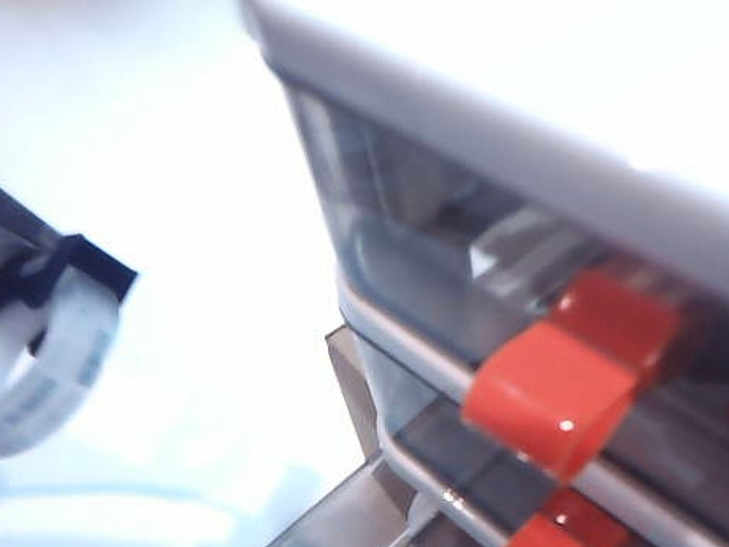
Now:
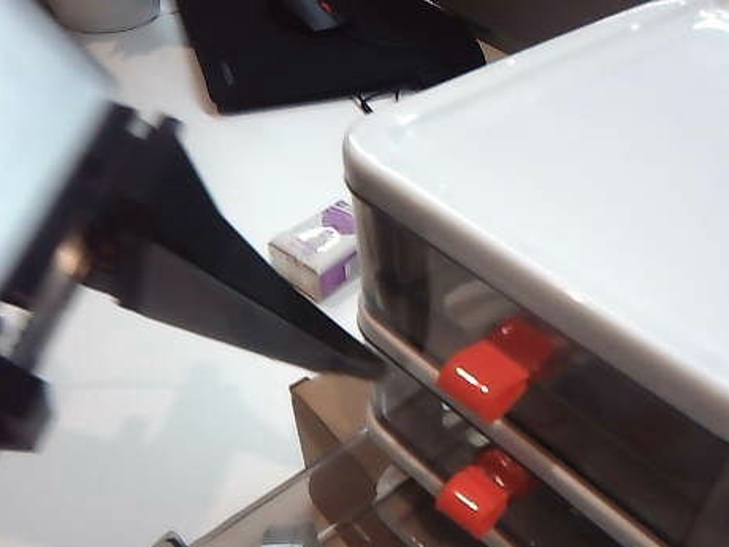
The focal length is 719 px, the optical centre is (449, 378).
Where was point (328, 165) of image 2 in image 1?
hidden
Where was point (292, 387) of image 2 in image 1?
[328, 337]
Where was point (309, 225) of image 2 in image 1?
hidden
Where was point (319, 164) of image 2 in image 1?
hidden
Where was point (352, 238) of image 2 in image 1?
hidden
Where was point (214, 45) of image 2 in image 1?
out of view
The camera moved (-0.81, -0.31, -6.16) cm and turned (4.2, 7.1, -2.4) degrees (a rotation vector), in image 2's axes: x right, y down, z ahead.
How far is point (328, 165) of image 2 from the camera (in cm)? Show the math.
In image 1: hidden, so can't triangulate
Depth ≈ 61.9 cm
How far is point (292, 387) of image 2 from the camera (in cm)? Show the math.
In image 1: (328, 337)
Lens distortion: small
Without the rotation = (328, 337) rotated by (-4.2, -7.1, 2.4) degrees = (235, 382)
Parallax in x = 235 - 292 = -57 px
Pixels from centre = 235 - 449 = -214 px
Depth = (focal length · move right - pixels from centre · move ahead) / parallax = (719 · (-0.81) - (-214) · (-6.16)) / (-57) = (-582.39 - 1318.24) / (-57) = -1900.63 / (-57) = 33.3 cm
